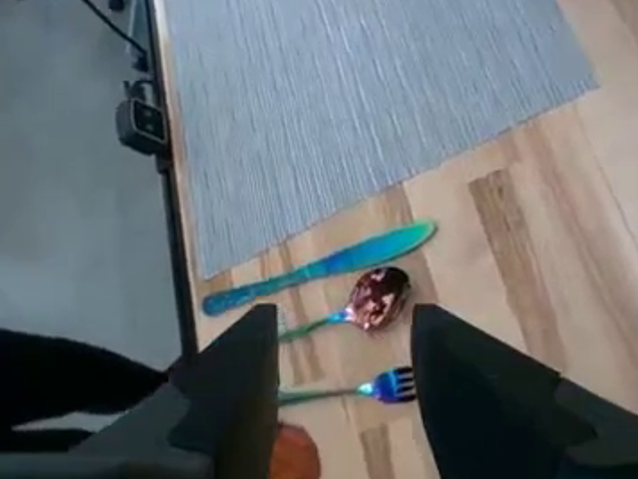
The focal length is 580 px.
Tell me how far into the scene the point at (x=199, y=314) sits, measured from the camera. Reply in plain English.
From where the picture was taken, the point at (x=199, y=314) is about 53.0 centimetres away.
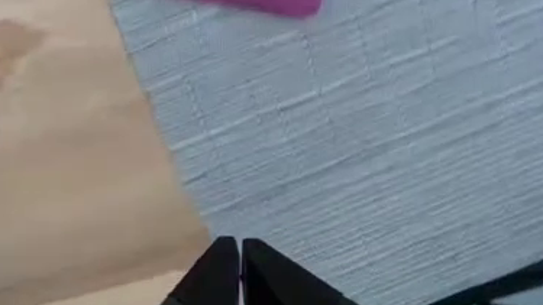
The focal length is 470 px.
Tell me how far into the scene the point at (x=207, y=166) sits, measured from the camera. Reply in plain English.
From where the picture was taken, the point at (x=207, y=166) is about 22.0 centimetres away.
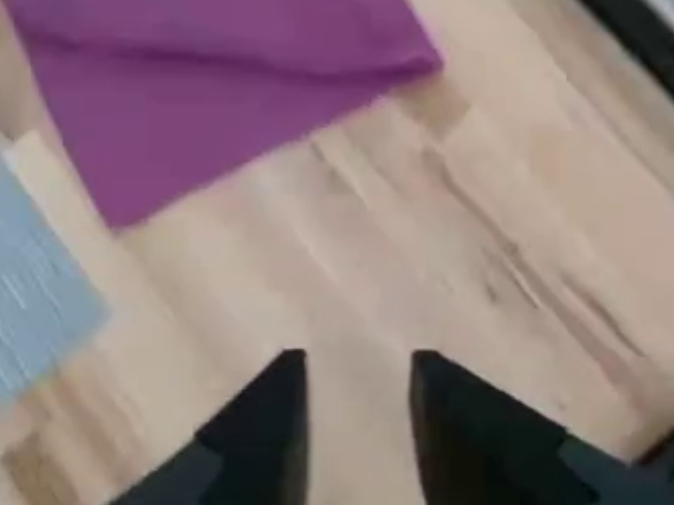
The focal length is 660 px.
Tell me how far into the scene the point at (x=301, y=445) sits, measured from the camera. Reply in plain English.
From where the picture was taken, the point at (x=301, y=445) is about 8.6 centimetres away.
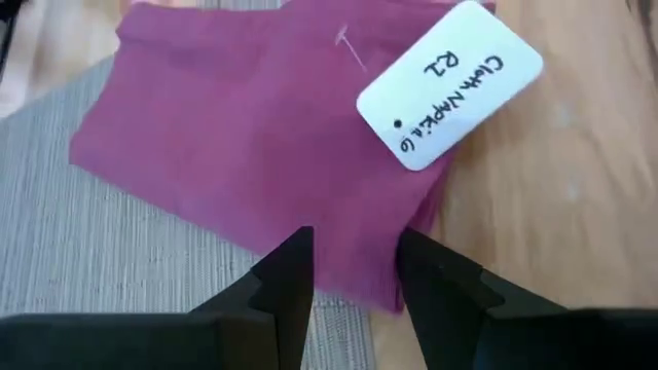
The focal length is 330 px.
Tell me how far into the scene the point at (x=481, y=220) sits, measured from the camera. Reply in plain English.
From where the picture was taken, the point at (x=481, y=220) is about 11.5 centimetres away.
